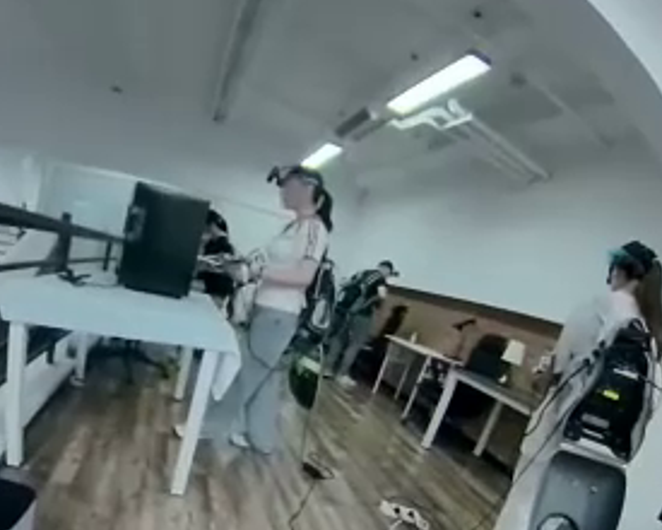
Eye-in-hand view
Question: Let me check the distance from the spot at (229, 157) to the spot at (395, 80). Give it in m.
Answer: 3.22 m

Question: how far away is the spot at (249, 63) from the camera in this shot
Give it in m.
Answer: 4.37 m, roughly.

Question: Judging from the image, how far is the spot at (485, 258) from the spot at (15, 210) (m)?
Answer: I get 4.25 m.

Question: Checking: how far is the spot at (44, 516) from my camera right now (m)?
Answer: It's about 0.76 m away.

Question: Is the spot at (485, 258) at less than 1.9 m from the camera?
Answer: No

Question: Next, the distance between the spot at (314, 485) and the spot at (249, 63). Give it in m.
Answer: About 4.54 m apart.

